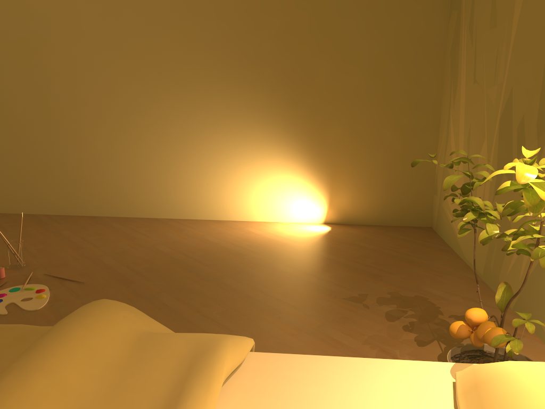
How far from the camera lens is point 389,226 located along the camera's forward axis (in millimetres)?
3921

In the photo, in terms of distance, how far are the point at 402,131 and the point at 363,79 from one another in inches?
20.3

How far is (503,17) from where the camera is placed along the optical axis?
2.54 meters

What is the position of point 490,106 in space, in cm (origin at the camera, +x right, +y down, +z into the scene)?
(124, -56, 269)

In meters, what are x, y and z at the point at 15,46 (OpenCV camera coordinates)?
(-2.11, -1.30, 3.87)

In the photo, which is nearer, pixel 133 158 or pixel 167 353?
pixel 167 353

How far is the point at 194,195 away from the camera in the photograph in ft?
13.2

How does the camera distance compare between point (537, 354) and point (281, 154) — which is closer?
point (537, 354)

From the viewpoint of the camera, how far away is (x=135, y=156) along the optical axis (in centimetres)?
398

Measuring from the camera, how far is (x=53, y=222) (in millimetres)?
3877

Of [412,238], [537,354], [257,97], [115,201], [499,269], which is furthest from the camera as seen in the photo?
[115,201]

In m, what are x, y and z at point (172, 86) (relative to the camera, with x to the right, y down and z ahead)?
(-0.81, -0.96, 3.83)

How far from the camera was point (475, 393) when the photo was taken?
0.90m

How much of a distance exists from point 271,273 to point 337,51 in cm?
190

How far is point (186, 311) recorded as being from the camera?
2.27 m

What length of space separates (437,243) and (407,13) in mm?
1747

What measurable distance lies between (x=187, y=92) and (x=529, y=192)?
3202 mm

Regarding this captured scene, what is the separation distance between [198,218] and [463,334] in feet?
9.57

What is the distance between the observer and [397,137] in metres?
3.78

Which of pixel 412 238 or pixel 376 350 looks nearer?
pixel 376 350

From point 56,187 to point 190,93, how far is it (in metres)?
1.44

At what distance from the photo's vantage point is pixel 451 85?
136 inches

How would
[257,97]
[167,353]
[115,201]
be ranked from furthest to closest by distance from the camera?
[115,201] > [257,97] > [167,353]
